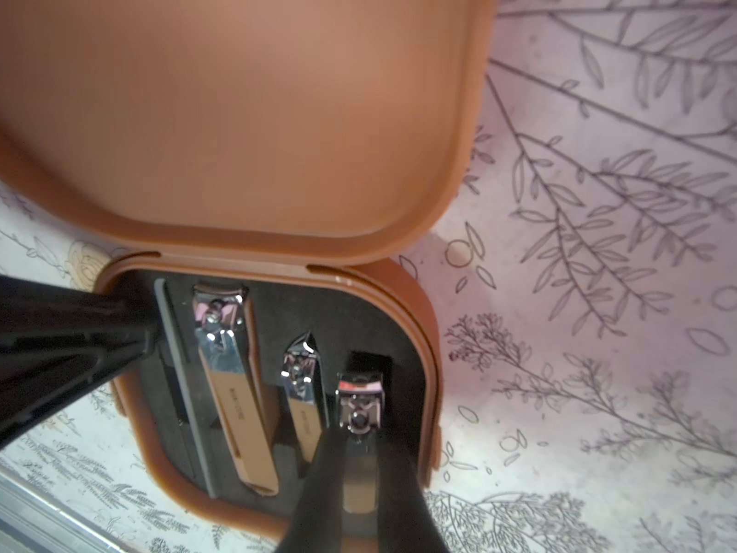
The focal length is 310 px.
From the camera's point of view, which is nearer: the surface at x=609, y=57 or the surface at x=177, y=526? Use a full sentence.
Of the surface at x=609, y=57 and the surface at x=177, y=526, the lower depth value goes to the surface at x=609, y=57.

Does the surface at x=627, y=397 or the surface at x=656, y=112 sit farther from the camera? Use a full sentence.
When the surface at x=627, y=397 and the surface at x=656, y=112 are compared by camera distance, the farther is the surface at x=627, y=397.

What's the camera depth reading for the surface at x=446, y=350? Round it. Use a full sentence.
The distance between the lens and the surface at x=446, y=350 is 10 centimetres.

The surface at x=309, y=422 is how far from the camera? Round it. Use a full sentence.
The surface at x=309, y=422 is at a depth of 10 centimetres.

